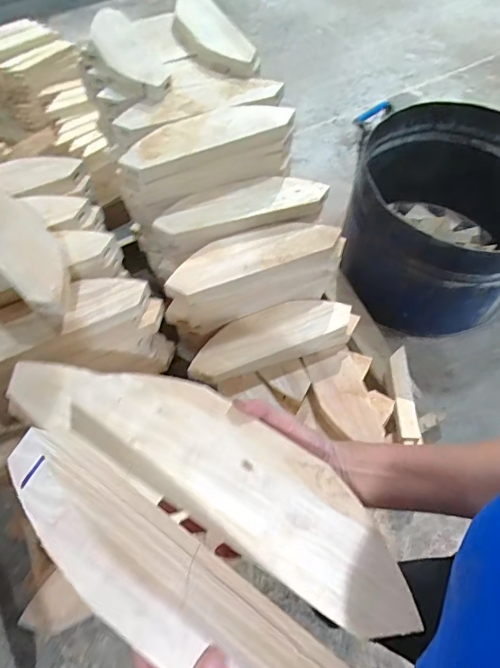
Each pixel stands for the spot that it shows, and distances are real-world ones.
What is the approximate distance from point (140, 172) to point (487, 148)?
1194 mm

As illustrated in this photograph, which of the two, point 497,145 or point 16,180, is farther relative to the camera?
point 497,145

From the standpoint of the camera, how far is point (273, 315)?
89.4cm

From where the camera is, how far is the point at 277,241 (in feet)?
2.73

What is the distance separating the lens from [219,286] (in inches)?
31.36

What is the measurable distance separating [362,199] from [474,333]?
1.863 ft

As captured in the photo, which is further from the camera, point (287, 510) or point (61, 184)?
point (61, 184)

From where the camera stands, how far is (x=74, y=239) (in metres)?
0.73

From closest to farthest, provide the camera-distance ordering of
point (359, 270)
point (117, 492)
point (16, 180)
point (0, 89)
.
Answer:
point (117, 492) < point (16, 180) < point (359, 270) < point (0, 89)

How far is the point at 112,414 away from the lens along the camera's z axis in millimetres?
395

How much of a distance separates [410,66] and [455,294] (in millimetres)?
1462

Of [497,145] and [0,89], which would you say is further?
[0,89]

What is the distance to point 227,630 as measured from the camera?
11.03 inches

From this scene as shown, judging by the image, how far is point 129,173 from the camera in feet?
2.50

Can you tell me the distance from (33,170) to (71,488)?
692 millimetres

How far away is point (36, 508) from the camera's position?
29.5cm

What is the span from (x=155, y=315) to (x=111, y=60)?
1.671ft

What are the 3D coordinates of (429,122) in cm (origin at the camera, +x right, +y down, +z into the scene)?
(53.8, -63.5, 135.9)

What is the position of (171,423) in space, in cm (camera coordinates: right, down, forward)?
(-6.8, 7.7, 39.5)

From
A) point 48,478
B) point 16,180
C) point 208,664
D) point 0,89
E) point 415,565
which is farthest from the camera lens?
point 0,89

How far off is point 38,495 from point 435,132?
1488 millimetres

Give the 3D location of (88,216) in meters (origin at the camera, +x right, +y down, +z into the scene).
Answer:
(-0.290, -0.210, 0.804)

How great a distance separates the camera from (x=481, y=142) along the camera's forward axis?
1413 millimetres
